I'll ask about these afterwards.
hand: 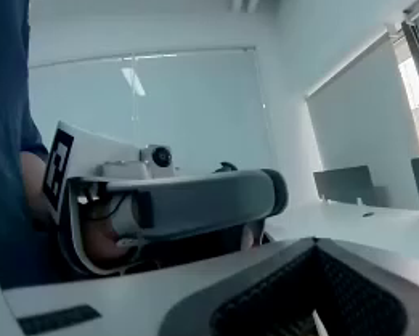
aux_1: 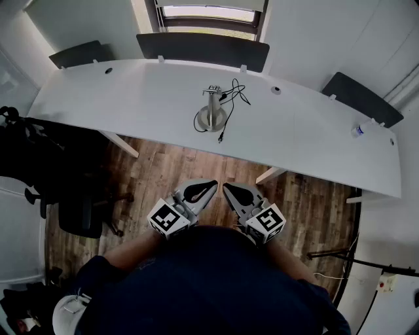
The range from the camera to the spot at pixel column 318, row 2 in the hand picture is 1.33 m.
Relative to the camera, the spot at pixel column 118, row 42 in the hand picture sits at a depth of 2.17 m.
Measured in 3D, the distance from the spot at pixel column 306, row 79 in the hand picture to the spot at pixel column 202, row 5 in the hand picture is 1.28 m.
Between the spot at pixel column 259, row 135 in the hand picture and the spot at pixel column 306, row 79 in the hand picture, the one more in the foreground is the spot at pixel column 306, row 79 in the hand picture.
